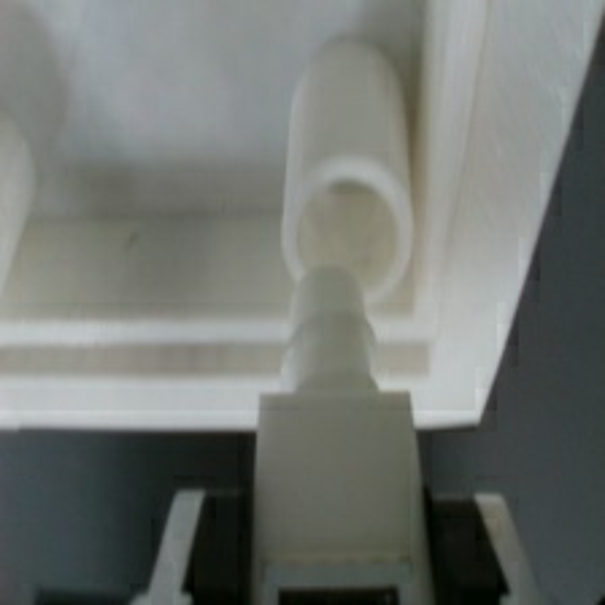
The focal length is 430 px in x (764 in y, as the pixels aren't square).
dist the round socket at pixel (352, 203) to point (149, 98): 0.06 m
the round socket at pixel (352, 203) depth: 0.12 m
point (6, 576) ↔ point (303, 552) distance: 0.39 m
